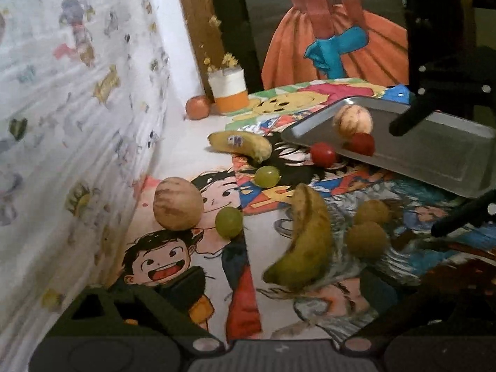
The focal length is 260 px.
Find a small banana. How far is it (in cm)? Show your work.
Location: (241, 144)
Opposite edges: (237, 153), (243, 131)
Size in pixels = sqrt((243 - 237)^2 + (153 - 131)^2) = 23 px
Real size ≈ 3.1 cm
Distance from the camera = focal length * real size / size in pixels = 260 * 3.1 / 23 = 35.0 cm
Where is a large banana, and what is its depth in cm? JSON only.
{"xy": [304, 240], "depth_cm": 16.7}
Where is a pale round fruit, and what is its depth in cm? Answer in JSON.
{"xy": [352, 120], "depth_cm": 29.3}
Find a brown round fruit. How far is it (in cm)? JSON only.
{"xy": [177, 209], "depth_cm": 21.8}
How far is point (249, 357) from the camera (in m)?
0.054
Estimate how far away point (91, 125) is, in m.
0.177
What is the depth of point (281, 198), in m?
0.258
